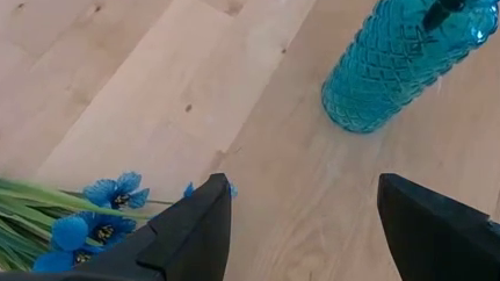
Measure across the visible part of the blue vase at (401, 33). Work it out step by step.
True size ≈ 4.8 cm
Endpoints: (373, 14), (449, 68)
Size in pixels = √((449 - 373)² + (68 - 14)²) = 93 px
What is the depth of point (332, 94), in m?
0.259
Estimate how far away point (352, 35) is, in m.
0.304
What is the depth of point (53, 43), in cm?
25.5
